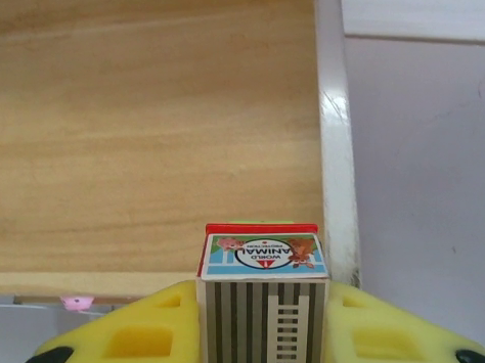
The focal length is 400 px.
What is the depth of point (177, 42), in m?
0.216
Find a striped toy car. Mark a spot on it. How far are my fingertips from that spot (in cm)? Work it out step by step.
Where the fingertips would meet: pixel (263, 303), depth ≈ 9.4 cm
Striped toy car: pixel (262, 324), depth ≈ 7.8 cm
Ahead = object depth - fingertip depth = 7.8 - 9.4 = -1.6 cm
Right of the fingertips ≈ 0.0 cm
Down from the fingertips ≈ -0.2 cm
Distance = sqrt(ahead^2 + right^2 + down^2) = sqrt((-1.6)^2 + 0.0^2 + (-0.2)^2) = 1.6 cm
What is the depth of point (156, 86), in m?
0.208
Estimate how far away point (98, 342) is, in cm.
6.4
